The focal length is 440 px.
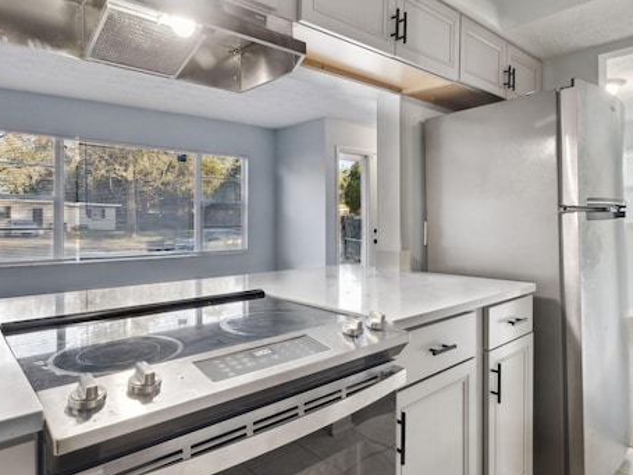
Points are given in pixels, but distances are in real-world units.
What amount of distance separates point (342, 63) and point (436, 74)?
42 cm

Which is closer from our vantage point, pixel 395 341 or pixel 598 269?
pixel 395 341

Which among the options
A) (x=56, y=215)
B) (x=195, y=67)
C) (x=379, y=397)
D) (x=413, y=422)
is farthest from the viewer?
(x=56, y=215)

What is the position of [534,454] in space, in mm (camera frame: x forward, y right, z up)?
(1916, 953, -946)

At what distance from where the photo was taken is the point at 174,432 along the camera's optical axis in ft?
2.33

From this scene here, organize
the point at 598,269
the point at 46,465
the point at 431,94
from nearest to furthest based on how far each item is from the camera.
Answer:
the point at 46,465 → the point at 598,269 → the point at 431,94

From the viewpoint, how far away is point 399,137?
2.36 meters

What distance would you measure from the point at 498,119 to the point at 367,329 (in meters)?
1.41

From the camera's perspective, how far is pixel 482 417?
61.9 inches

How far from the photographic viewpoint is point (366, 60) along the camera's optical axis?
1817 millimetres

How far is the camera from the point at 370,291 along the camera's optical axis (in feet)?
5.40

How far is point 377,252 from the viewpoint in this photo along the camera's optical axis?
2.52 m

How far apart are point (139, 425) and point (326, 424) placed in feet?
1.37

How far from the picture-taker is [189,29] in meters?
1.29

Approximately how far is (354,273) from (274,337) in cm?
119

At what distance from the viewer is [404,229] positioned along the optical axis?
7.72 ft

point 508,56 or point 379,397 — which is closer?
point 379,397

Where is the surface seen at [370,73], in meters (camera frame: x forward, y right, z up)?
(2.02, 0.25, 0.76)

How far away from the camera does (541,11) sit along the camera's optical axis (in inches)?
81.1

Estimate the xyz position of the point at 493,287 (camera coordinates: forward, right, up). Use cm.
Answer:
(175, 71, -20)

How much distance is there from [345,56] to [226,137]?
4203 millimetres

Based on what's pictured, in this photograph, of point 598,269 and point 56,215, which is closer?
point 598,269

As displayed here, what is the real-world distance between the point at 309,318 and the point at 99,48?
1042 millimetres
